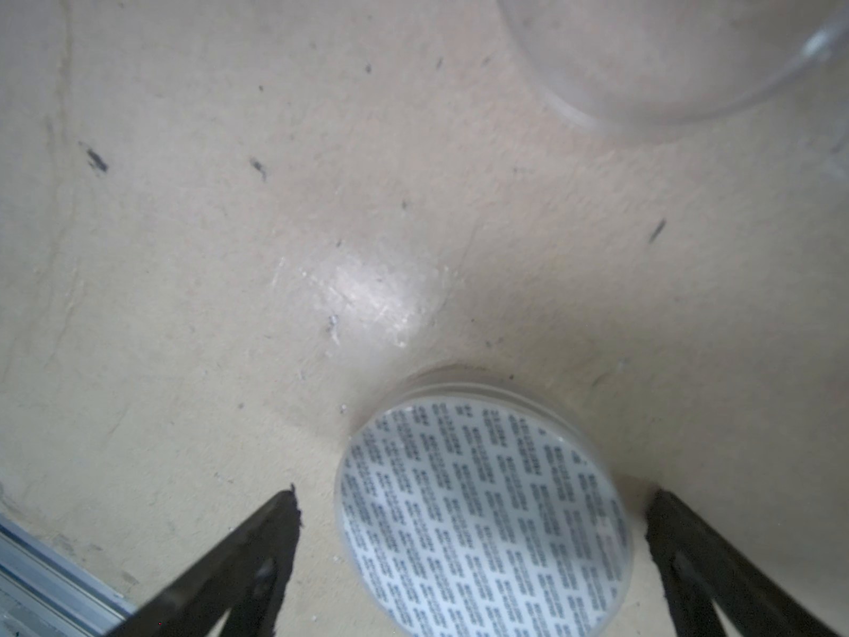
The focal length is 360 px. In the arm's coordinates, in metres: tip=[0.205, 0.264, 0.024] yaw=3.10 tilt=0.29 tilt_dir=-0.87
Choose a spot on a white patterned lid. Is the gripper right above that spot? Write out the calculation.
White patterned lid: pixel (486, 529)
Spot straight below the gripper: (477, 519)
Error right in the picture ≈ 0.002 m
Error up in the picture ≈ -0.002 m
Picture right, in the arm's axes = (cos(yaw), sin(yaw)) = (cos(3.10), sin(3.10)) = (-0.999, 0.042)
Picture up, in the arm's axes = (-sin(yaw), cos(yaw)) = (-0.042, -0.999)
Move = error right × picture right + error up × picture up = 0.002 × (-0.999, 0.042) + (-0.002) × (-0.042, -0.999) = (-0.002, 0.002) m
Target = tip + move = (0.205, 0.264) + (-0.002, 0.002) = (0.203, 0.266) m
Length of the move = √((-0.002)² + 0.002²) = 0.003 m
Lined up (within 0.02 m)? 0.003 < 0.02, so yes
